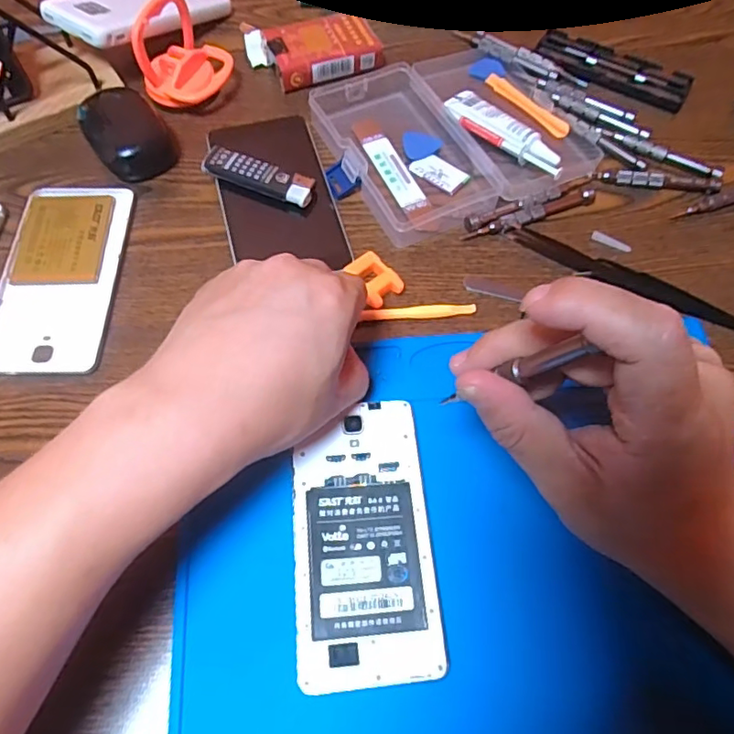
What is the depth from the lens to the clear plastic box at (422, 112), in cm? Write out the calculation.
Edge pixels: (375, 220), (583, 139)
Physical span across the line of sight ≈ 16.9 cm
Span in the image = √((583 - 375)² + (220 - 139)²) = 223 px
Focal length ≈ 560 px
Depth = focal length · physical span / span in the image = 560 · 16.9 / 223 = 42.4 cm
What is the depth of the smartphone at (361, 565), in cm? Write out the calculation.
Edge pixels: (354, 408), (390, 686)
Physical span across the line of sight ≈ 14.6 cm
Span in the image = √((390 - 354)² + (686 - 408)²) = 280 px
Depth = focal length · physical span / span in the image = 560 · 14.6 / 280 = 29.2 cm
